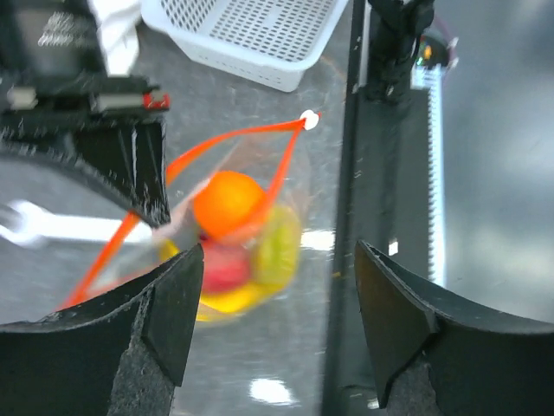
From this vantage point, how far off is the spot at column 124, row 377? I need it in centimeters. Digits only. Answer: 7.5
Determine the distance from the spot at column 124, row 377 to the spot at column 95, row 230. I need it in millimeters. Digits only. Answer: 438
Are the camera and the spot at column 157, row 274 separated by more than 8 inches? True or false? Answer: False.
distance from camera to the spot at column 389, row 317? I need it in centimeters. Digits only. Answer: 10.2
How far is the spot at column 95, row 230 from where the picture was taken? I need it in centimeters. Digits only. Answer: 45.5
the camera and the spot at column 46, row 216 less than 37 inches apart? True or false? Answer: True.
